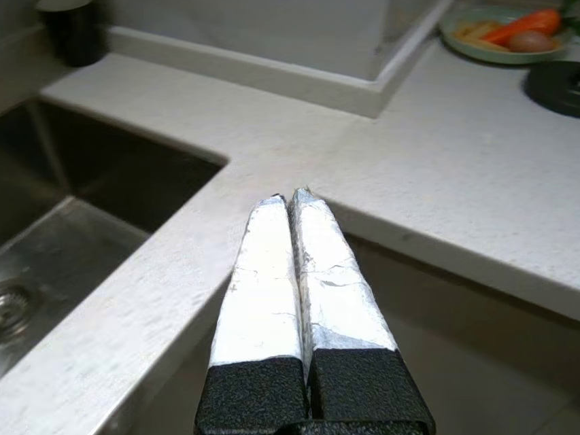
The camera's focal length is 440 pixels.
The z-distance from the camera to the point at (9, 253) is 695mm.
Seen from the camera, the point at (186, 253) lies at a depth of 422mm.
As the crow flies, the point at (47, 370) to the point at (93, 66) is 547mm.
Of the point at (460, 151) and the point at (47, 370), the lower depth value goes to the point at (47, 370).
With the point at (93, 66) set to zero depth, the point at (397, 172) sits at -192mm.
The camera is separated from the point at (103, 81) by 674mm.
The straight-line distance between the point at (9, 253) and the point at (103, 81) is 327mm.
